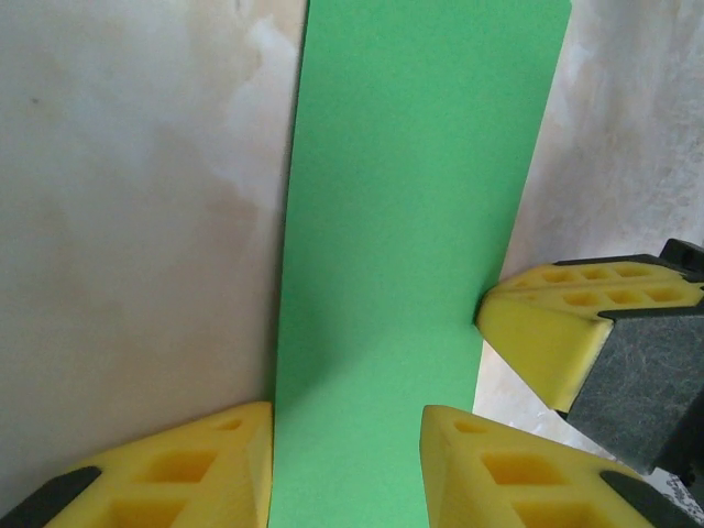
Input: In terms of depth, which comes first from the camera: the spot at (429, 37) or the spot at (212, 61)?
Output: That's the spot at (212, 61).
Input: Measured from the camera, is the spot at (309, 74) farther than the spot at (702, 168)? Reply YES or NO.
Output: NO
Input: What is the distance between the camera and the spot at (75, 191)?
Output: The camera is 6.0 centimeters from the spot at (75, 191).
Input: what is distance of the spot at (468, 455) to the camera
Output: About 6.9 centimeters from the camera.
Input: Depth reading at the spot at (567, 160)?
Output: Roughly 17.5 centimeters from the viewpoint.
